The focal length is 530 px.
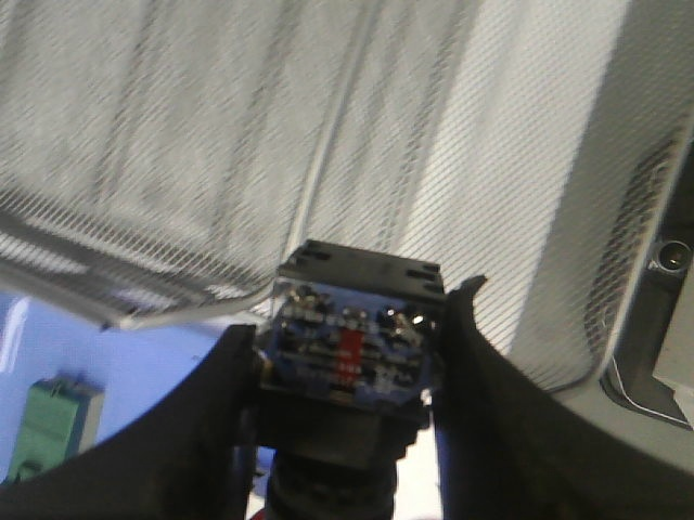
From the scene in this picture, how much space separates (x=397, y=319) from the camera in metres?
0.105

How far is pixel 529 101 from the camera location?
0.333 meters

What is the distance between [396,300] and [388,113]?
264 mm

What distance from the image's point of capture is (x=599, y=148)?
1.067ft

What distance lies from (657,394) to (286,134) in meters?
0.837

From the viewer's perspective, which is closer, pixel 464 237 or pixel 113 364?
pixel 464 237

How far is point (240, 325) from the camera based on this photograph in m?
0.119

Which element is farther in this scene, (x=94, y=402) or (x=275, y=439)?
(x=94, y=402)

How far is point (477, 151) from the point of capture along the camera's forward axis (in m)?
0.341

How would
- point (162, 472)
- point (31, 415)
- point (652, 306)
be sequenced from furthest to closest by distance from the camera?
point (652, 306) → point (31, 415) → point (162, 472)

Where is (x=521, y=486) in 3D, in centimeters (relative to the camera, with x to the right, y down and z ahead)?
(2.2, 3.2, 6.8)

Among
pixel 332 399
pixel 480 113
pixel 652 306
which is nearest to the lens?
pixel 332 399

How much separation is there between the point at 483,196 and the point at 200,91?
20.7 cm

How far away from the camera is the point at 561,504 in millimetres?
61

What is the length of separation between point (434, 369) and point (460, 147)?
25.7cm

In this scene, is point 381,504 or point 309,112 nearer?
point 381,504

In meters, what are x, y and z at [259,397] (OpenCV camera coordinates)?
(-0.018, 0.033, 0.109)

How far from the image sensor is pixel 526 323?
337mm

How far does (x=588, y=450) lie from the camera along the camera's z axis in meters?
0.069

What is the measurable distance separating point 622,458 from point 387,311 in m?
0.048

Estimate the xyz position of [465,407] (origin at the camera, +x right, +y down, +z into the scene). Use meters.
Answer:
(0.021, 0.031, 0.095)

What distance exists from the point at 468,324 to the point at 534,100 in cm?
26.2

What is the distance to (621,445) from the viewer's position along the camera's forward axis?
7.0 centimetres
